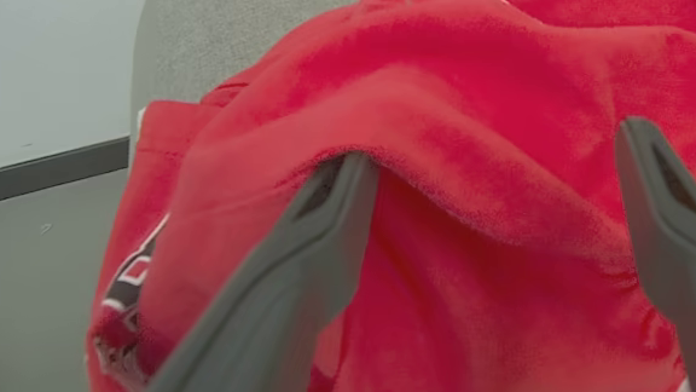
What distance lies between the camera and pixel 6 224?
0.707 m

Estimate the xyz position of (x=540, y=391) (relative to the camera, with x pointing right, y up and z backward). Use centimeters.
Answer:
(4.0, -4.0, -12.4)

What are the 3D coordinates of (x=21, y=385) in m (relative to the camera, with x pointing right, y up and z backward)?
(-0.276, -0.160, -0.598)

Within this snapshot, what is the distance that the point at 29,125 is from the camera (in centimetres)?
75.8

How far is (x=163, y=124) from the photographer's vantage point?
15.9 centimetres

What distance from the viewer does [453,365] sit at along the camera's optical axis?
0.124m

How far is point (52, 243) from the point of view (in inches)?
26.97

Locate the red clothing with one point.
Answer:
(515,85)

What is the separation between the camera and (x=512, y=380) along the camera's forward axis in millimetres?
123

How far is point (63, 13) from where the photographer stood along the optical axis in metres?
0.639

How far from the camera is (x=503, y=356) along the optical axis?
12.3 cm

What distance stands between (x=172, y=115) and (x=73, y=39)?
0.576 metres
